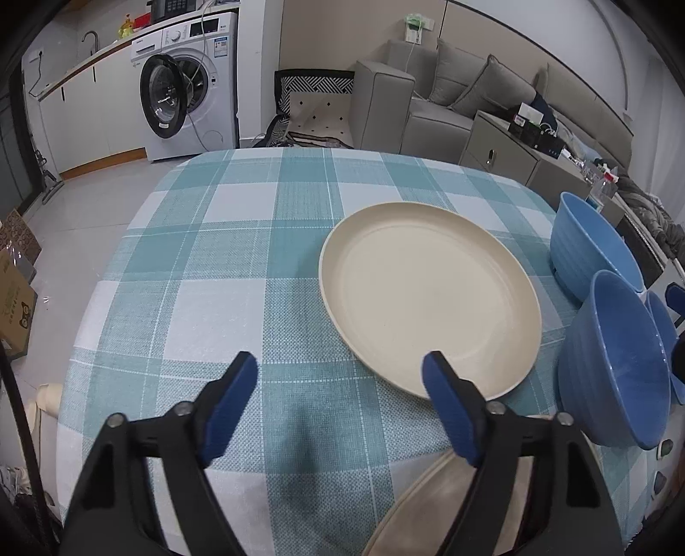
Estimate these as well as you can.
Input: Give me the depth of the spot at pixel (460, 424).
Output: Estimated at 0.071 metres.
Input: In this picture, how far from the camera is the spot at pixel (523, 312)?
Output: It's 0.193 metres away.
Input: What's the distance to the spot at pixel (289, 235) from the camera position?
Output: 0.240 metres, roughly.
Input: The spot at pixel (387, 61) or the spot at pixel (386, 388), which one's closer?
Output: It looks like the spot at pixel (386, 388) is nearer.
